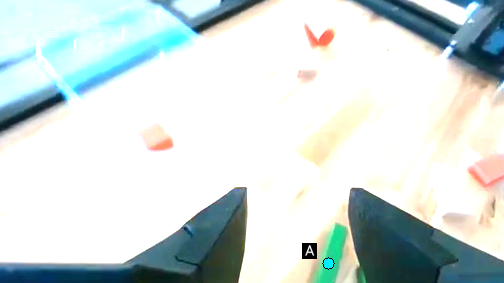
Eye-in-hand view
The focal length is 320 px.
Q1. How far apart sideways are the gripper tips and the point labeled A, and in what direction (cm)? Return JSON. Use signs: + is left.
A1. {"left_cm": -3.8}

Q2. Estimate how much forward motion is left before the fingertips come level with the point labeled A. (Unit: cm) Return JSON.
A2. {"result_cm": 13.4}

